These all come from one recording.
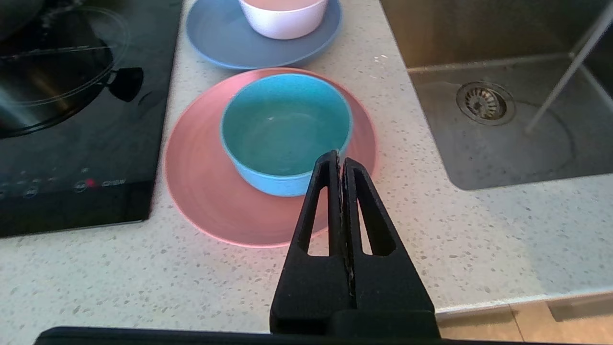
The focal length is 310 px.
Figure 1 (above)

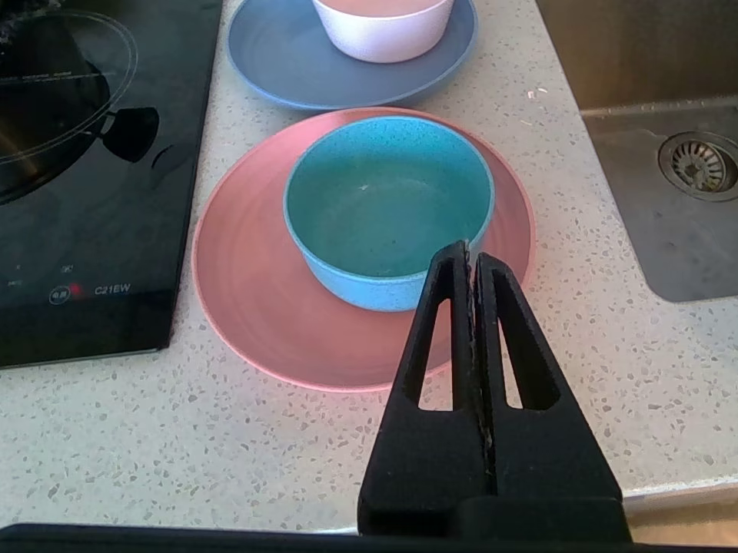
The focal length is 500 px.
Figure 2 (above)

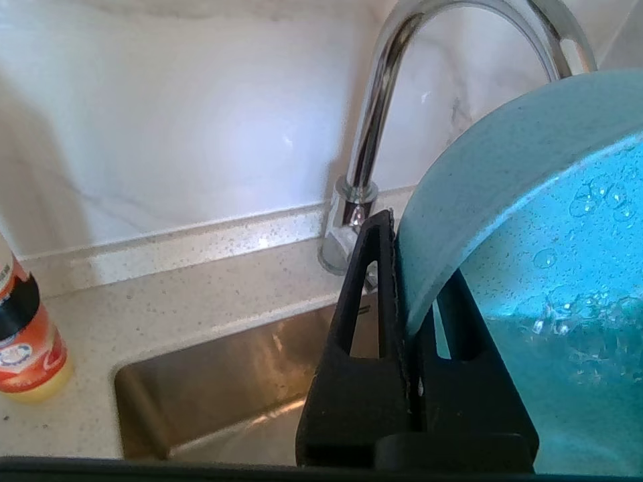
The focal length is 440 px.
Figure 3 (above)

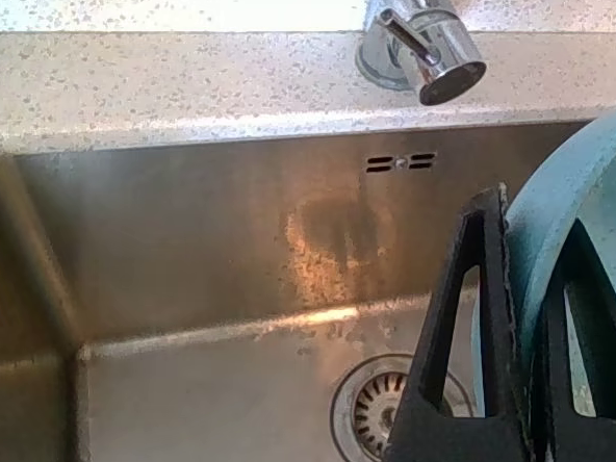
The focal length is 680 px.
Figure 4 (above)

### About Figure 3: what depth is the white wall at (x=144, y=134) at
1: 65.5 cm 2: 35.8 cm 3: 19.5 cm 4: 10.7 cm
2

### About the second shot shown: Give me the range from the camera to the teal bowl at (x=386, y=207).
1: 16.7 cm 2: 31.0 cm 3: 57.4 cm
2

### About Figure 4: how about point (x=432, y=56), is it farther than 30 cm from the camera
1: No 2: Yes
2

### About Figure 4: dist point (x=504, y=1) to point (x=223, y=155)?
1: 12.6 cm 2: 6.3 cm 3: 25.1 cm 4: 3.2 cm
3

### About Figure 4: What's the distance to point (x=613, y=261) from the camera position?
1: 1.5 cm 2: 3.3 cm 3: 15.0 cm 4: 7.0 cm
3

